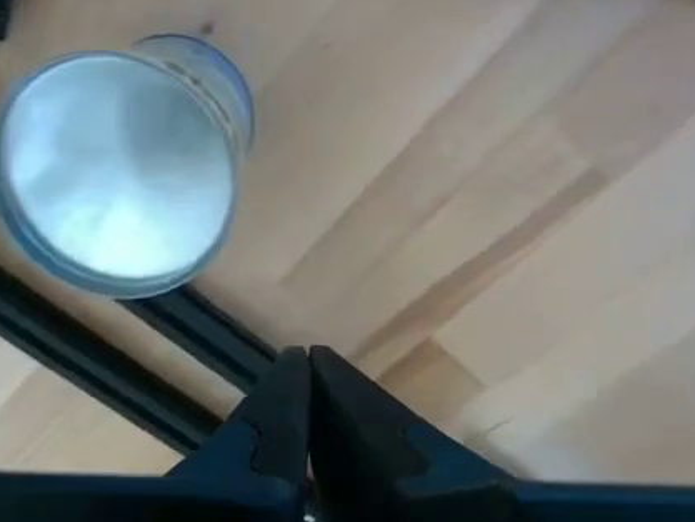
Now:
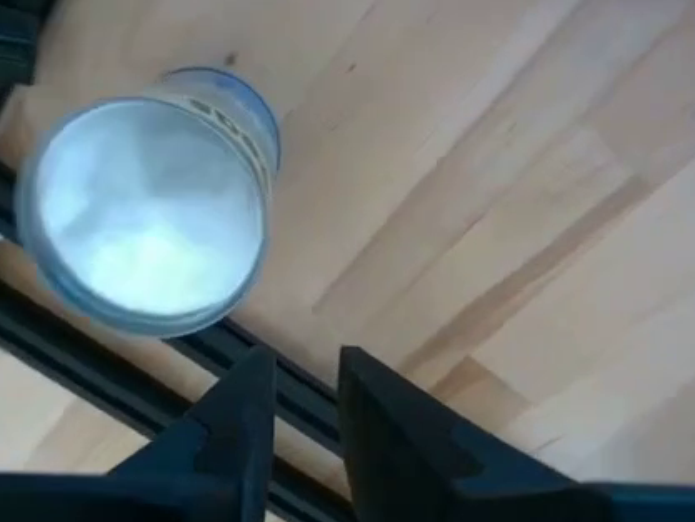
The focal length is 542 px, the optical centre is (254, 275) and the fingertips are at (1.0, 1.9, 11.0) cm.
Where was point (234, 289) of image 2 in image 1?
[198, 255]
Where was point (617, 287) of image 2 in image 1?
[573, 275]
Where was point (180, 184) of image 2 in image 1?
[152, 147]
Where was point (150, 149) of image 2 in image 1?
[124, 109]
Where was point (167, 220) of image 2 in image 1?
[138, 184]
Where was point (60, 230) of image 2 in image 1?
[27, 186]
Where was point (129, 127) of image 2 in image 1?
[103, 84]
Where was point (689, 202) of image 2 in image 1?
[642, 197]
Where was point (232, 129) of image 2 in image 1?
[207, 95]
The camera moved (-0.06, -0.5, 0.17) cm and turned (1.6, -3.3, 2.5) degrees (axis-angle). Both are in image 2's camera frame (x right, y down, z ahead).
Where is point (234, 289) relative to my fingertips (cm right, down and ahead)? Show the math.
Match in image 1: (198, 255)
Lens distortion: small
With the camera's turn undone = (198, 255) rotated by (-1.6, 3.3, -2.5) degrees = (229, 272)
Parallax in y = 272 - 289 = -17 px
Pixels from centre = 272 - 275 = -3 px
Depth = (focal length · move down - pixels from centre · move ahead) / parallax = (542 · (-0.5) - (-3) · 0.17) / (-17) = (-271 - (-0.51)) / (-17) = -270.49 / (-17) = 15.9 cm
Right of the camera = (x - centre x) · depth / focal length = (234 - 254) · 15.9 / 542 = -0.6 cm
Down from the camera = (y - centre y) · depth / focal length = (289 - 275) · 15.9 / 542 = 0.4 cm
Offset = (right, down, depth) - fingertips = (-0.6, 0.4, 15.9) - (1.0, 1.9, 11.0) = (-1.6, -1.5, 4.9) cm
Between the fingers? no
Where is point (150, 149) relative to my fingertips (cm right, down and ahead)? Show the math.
Match in image 1: (124, 109)
Lens distortion: small
With the camera's turn undone = (124, 109) rotated by (-1.6, 3.3, -2.5) degrees = (151, 132)
Parallax in y = 132 - 149 = -17 px
Pixels from centre = 132 - 275 = -143 px
Depth = (focal length · move down - pixels from centre · move ahead) / parallax = (542 · (-0.5) - (-143) · 0.17) / (-17) = (-271 - (-24.31)) / (-17) = -246.69 / (-17) = 14.5 cm
Right of the camera = (x - centre x) · depth / focal length = (150 - 254) · 14.5 / 542 = -2.8 cm
Down from the camera = (y - centre y) · depth / focal length = (149 - 275) · 14.5 / 542 = -3.4 cm
Offset = (right, down, depth) - fingertips = (-2.8, -3.4, 14.5) - (1.0, 1.9, 11.0) = (-3.8, -5.3, 3.5) cm
Between the fingers? no
